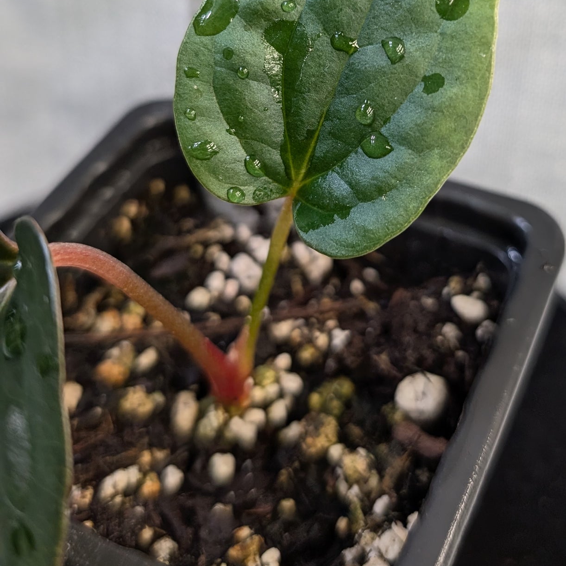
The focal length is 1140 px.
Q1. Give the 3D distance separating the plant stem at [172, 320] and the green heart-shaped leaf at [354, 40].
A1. about 4.6 cm

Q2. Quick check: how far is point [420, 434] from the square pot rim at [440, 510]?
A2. about 2.1 cm

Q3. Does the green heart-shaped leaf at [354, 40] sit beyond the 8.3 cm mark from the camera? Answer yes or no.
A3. yes

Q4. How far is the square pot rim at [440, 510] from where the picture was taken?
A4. about 14.1 cm

